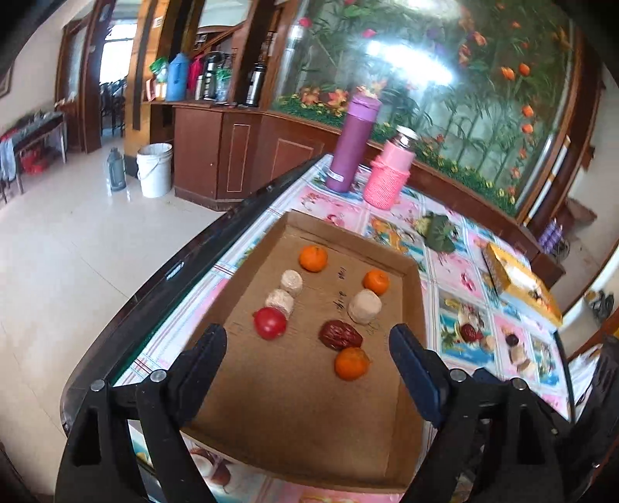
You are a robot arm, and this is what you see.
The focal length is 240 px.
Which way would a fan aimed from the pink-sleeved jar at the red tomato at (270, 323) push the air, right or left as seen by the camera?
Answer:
left
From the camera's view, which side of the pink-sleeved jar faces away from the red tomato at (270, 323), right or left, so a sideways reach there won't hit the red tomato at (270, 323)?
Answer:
right
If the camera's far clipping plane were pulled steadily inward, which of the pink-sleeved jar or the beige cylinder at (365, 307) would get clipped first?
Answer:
the pink-sleeved jar
